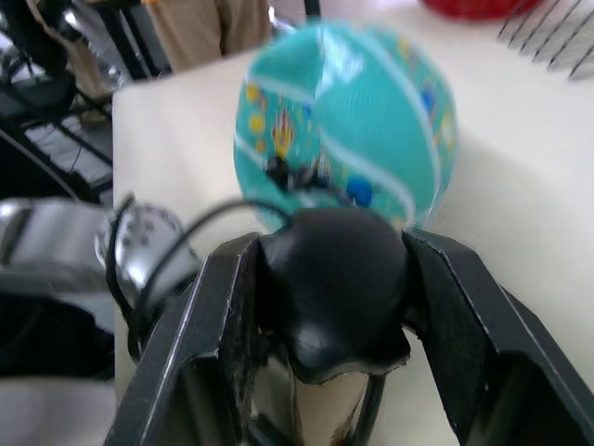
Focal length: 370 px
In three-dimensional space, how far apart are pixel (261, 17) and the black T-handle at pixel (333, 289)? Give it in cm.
122.2
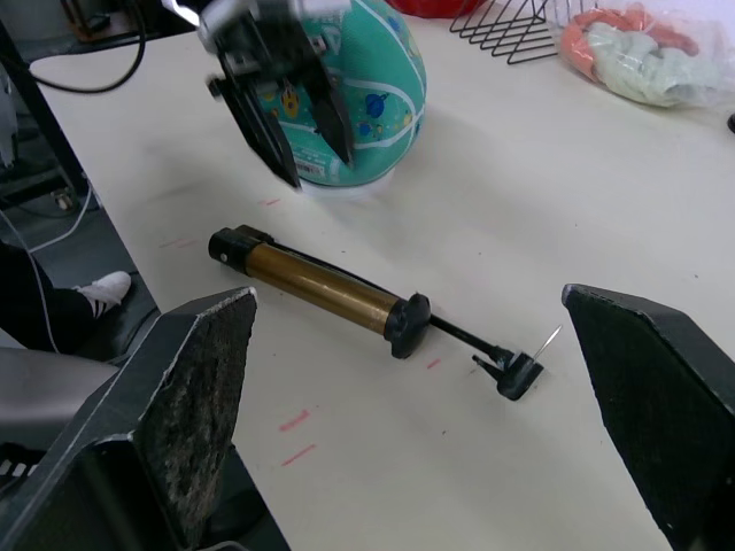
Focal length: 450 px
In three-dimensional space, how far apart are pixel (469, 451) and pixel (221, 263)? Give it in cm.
23.2
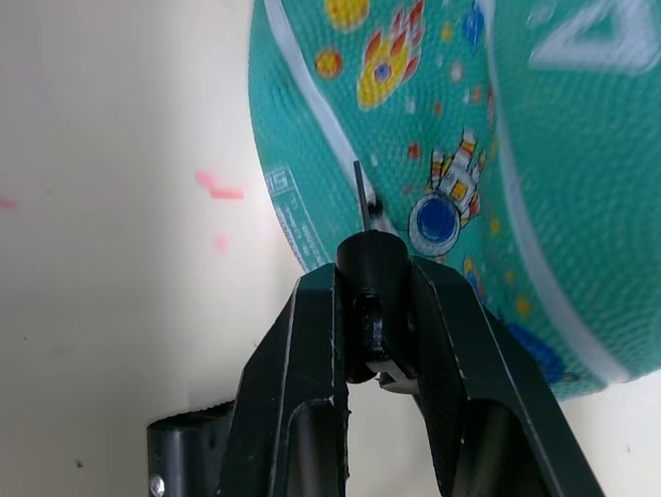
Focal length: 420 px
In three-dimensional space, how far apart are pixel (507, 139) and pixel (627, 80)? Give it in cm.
2.6
